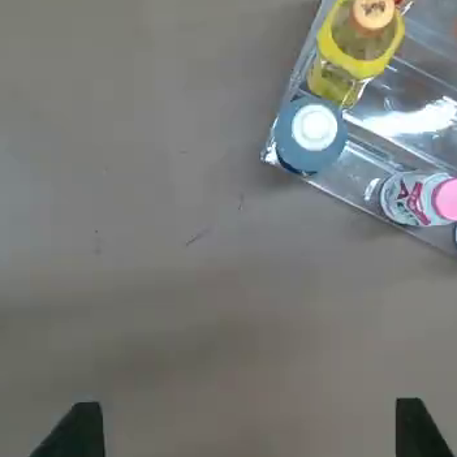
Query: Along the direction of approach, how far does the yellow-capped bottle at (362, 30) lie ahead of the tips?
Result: It's 213 millimetres.
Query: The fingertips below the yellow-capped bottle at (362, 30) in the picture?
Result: Yes.
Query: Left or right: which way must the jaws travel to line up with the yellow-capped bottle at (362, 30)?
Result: Right.
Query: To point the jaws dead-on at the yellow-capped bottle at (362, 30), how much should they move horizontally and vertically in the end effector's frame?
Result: You'd move 64 millimetres right and 167 millimetres up.
